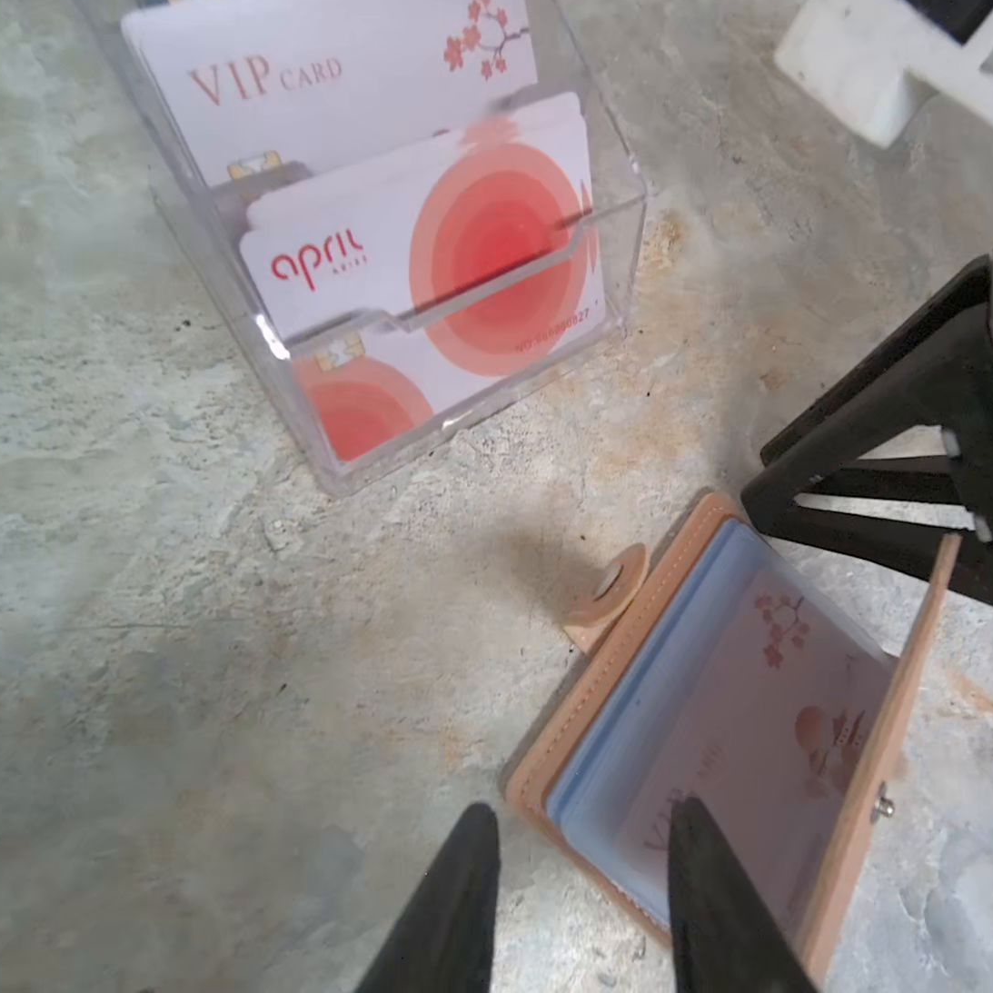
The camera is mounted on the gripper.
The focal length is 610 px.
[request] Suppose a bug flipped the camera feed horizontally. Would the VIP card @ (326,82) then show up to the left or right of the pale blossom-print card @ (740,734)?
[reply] right
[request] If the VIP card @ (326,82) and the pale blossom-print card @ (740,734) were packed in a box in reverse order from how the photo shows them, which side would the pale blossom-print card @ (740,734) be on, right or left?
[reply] left
